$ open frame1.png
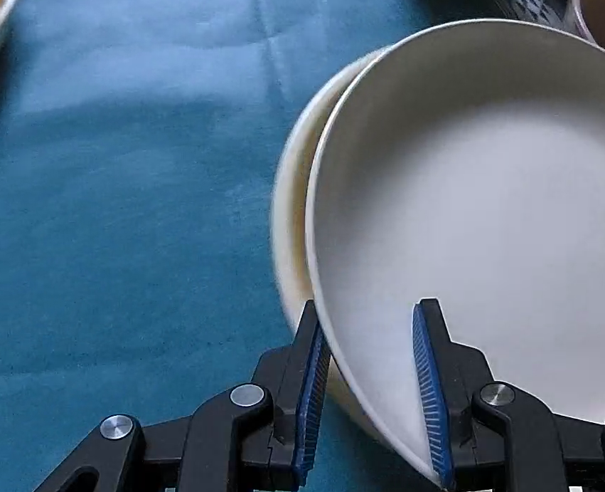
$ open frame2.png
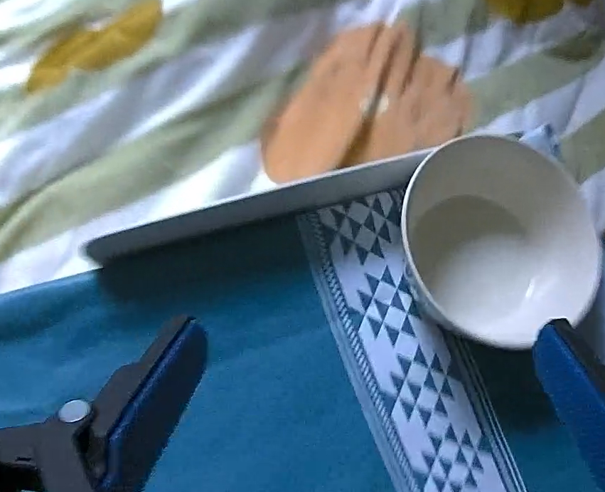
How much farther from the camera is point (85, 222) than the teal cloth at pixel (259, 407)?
around 7.8 inches

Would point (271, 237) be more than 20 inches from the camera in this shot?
no

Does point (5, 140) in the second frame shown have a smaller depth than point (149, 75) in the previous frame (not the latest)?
no

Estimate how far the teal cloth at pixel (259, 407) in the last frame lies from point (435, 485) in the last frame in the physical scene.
around 4.1 inches

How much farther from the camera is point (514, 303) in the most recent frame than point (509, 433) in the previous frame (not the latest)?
6.5 inches

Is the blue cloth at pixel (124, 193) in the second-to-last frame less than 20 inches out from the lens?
yes

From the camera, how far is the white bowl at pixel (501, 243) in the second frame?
around 9.3 inches

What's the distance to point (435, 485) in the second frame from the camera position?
around 8.2 inches

